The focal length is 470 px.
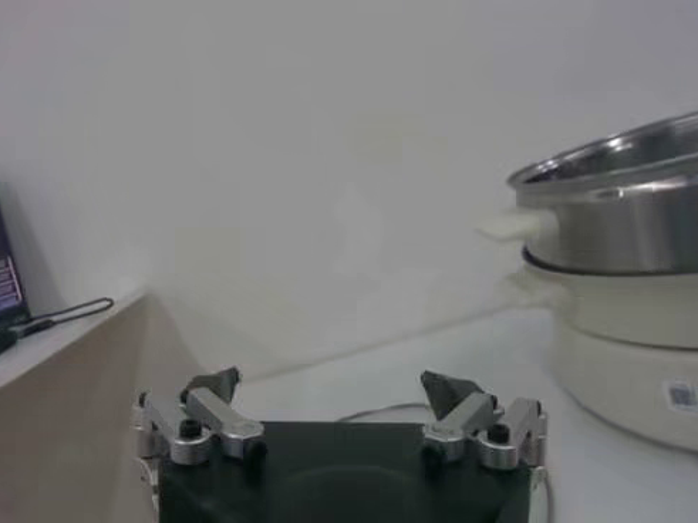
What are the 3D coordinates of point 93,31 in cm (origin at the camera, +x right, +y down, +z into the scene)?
(-37.5, -33.6, 65.5)

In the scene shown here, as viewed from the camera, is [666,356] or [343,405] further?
[343,405]

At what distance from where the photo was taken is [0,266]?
2.237 feet

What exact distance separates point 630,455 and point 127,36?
2.550 ft

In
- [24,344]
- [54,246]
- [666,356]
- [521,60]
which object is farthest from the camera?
[54,246]

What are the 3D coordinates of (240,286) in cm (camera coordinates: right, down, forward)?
(-17.0, 3.9, 72.3)

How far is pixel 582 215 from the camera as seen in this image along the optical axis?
1.141ft

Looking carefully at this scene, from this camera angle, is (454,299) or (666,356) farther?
(454,299)

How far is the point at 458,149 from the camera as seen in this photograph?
2.250 ft

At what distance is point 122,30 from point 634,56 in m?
0.72

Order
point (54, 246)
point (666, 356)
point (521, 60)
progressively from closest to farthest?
point (666, 356), point (521, 60), point (54, 246)

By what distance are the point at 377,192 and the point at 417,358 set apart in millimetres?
245

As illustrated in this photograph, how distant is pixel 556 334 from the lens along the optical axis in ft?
1.51

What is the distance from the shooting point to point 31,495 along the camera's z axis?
0.79m

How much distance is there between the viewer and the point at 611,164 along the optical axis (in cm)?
50.3

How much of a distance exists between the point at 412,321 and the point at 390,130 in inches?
11.42

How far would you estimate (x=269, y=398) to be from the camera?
2.210 feet

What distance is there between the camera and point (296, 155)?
0.69m

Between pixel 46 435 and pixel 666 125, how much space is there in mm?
993

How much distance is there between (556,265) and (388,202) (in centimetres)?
33.8

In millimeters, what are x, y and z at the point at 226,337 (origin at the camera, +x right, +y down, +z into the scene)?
(-197, 122, 739)

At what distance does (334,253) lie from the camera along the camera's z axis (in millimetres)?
714

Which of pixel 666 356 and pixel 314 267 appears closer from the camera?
pixel 666 356
